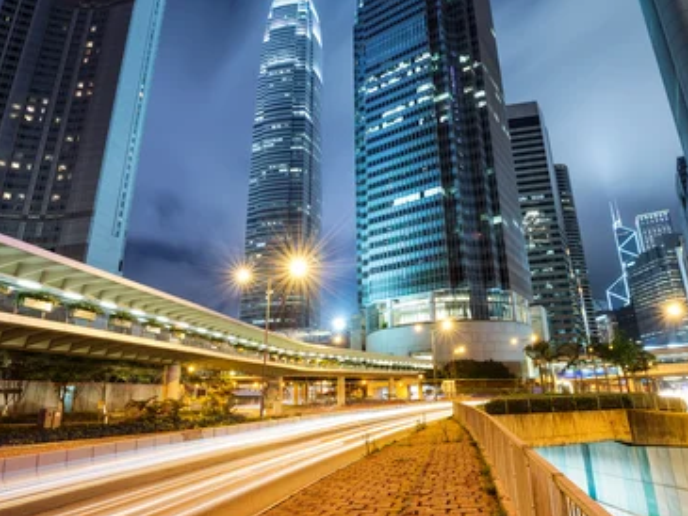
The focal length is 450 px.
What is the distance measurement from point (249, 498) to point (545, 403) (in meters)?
17.7

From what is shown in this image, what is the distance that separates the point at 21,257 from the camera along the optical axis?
21800 mm

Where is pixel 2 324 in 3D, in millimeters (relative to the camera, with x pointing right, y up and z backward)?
(-15341, -3052, -22458)

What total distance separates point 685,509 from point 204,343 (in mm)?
32853

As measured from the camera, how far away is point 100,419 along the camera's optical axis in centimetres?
3631

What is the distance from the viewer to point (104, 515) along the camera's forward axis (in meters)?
10.3

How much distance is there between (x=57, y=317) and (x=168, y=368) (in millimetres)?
19590

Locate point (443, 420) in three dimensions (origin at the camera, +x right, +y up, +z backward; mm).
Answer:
(7542, -11888, -32421)

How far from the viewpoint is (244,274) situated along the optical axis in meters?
28.0

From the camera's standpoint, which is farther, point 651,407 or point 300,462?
point 651,407

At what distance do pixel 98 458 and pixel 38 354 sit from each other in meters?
17.6

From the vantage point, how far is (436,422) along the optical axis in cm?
3083

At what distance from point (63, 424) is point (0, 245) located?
17510mm

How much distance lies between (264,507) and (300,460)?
7825 millimetres

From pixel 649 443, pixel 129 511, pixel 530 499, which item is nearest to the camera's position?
pixel 530 499

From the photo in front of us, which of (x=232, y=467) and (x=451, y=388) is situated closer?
(x=232, y=467)

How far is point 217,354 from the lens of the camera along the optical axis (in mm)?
39770

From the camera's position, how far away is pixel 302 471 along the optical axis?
14.6 meters

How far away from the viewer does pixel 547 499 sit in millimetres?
3958

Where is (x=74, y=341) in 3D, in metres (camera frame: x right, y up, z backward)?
(-15.20, -4.82, -27.83)

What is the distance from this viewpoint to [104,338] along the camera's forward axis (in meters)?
26.7

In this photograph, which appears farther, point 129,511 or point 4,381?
point 4,381

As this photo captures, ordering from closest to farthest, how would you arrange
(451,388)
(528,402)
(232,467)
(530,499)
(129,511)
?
1. (530,499)
2. (129,511)
3. (232,467)
4. (528,402)
5. (451,388)
